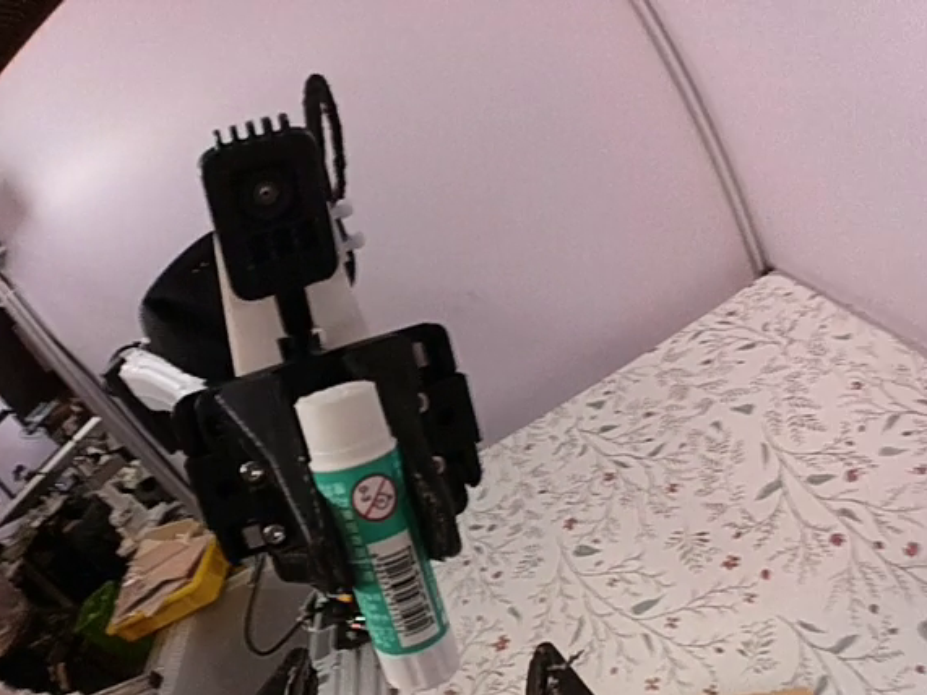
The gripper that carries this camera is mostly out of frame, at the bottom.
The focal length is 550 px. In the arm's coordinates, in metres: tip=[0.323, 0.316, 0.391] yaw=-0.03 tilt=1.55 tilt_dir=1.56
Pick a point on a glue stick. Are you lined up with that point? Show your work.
Glue stick: pixel (354, 455)
Where the gripper would land if lowered straight down: below the image
Offset right in the image ≈ 0.004 m
Offset up in the image ≈ 0.032 m
Image right, in the arm's axes = (cos(yaw), sin(yaw)) = (cos(-0.03), sin(-0.03)) = (1.000, -0.030)
Image up, in the arm's axes = (-sin(yaw), cos(yaw)) = (0.030, 1.000)
Move = offset right × image right + offset up × image up = 0.004 × (1.000, -0.030) + 0.032 × (0.030, 1.000) = (0.005, 0.032) m
New position = tip + move = (0.323, 0.316) + (0.005, 0.032) = (0.328, 0.348) m
Distance to move = √(0.005² + 0.032²) = 0.032 m
Lined up (within 0.02 m)? 0.032 ≥ 0.02, so no
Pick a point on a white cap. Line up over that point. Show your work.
White cap: pixel (343, 423)
Where the gripper would land if lowered straight down: below the image
Offset right in the image ≈ 0.006 m
Offset up in the image ≈ 0.035 m
Image right, in the arm's axes = (cos(yaw), sin(yaw)) = (cos(-0.03), sin(-0.03)) = (1.000, -0.030)
Image up, in the arm's axes = (-sin(yaw), cos(yaw)) = (0.030, 1.000)
Move = offset right × image right + offset up × image up = 0.006 × (1.000, -0.030) + 0.035 × (0.030, 1.000) = (0.007, 0.035) m
New position = tip + move = (0.323, 0.316) + (0.007, 0.035) = (0.330, 0.351) m
Distance to move = √(0.007² + 0.035²) = 0.036 m
Lined up before moving (within 0.02 m)? 0.036 ≥ 0.02, so no
